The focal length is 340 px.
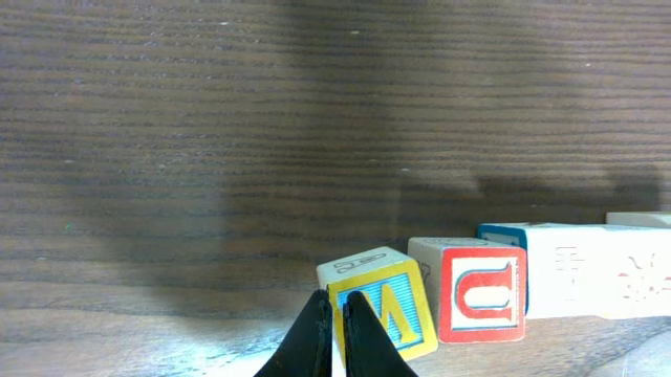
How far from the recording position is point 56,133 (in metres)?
0.12

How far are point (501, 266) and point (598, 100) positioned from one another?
10.3cm

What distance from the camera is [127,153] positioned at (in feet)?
0.40

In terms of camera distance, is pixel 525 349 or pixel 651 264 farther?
pixel 525 349

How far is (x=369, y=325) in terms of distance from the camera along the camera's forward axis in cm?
7.2

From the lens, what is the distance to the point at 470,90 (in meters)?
0.14

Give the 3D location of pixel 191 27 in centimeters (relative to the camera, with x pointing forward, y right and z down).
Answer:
(12.6, -5.5, -6.0)

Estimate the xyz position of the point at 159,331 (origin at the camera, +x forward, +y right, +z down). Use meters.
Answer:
(0.121, -0.064, 0.051)

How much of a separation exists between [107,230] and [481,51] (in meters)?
0.16

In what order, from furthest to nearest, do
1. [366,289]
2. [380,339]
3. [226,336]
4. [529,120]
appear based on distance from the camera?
[529,120] → [226,336] → [366,289] → [380,339]

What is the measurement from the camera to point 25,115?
0.12m

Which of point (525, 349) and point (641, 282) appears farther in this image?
point (525, 349)

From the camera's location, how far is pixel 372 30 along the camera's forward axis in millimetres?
137

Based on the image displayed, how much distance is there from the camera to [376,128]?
135 millimetres

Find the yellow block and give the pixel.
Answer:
[383, 309]

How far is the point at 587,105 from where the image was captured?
0.15 metres

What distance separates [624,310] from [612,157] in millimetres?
72

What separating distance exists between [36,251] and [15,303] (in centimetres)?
1.8
